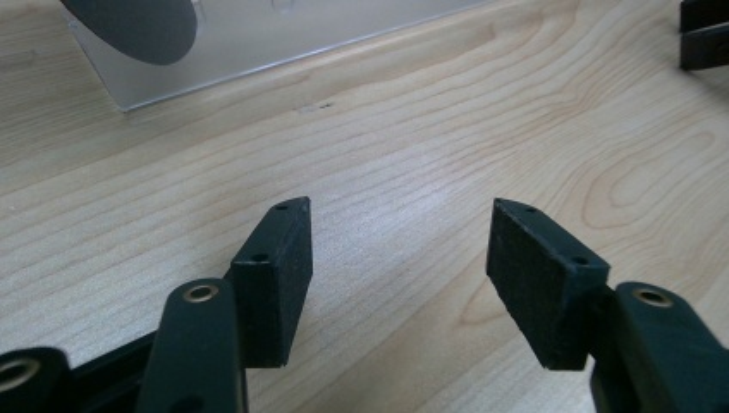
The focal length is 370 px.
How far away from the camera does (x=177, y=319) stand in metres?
0.064

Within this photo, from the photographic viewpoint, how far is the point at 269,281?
76mm

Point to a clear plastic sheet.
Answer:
(258, 43)

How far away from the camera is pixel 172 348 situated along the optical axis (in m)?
0.058

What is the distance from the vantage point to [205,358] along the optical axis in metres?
0.056

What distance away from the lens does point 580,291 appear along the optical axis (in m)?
0.075

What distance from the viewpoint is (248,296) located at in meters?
0.077
